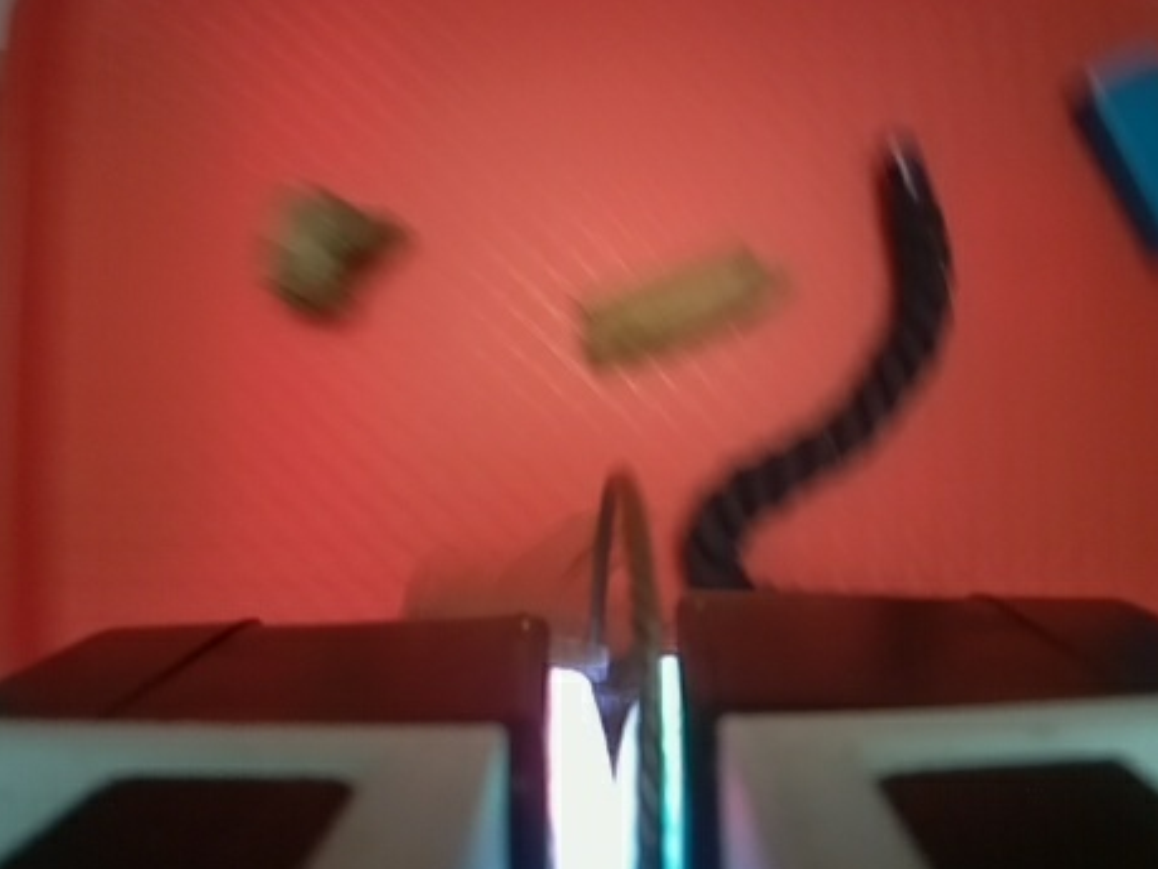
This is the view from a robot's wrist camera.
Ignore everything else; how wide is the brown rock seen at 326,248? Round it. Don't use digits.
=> Three centimetres
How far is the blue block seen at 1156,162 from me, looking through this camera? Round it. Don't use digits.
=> Twenty-six centimetres
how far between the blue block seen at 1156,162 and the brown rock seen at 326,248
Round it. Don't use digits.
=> Twenty-six centimetres
